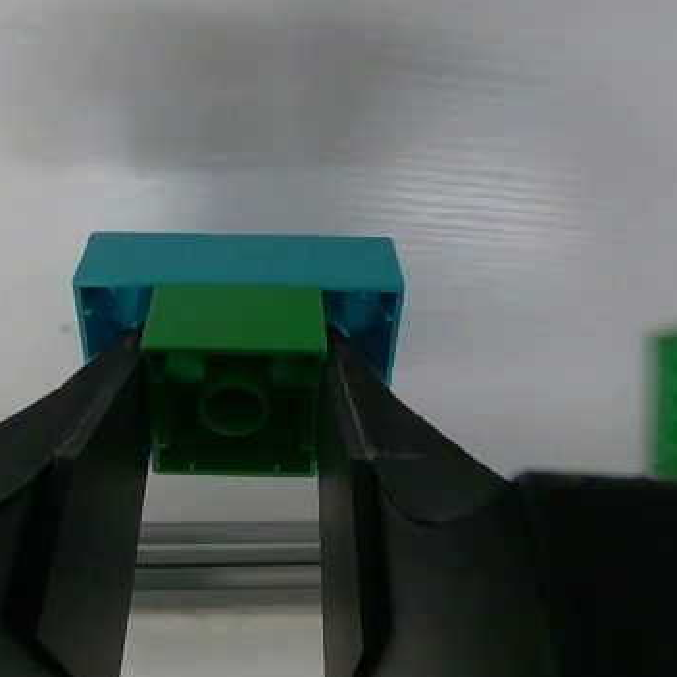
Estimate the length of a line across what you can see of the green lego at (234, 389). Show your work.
True size ≈ 3.6 cm
Edge pixels: (234, 287), (234, 474)
Size in the image = 474 − 287 = 187 px
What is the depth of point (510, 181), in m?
0.223
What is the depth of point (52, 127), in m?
0.201
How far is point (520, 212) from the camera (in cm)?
22.9
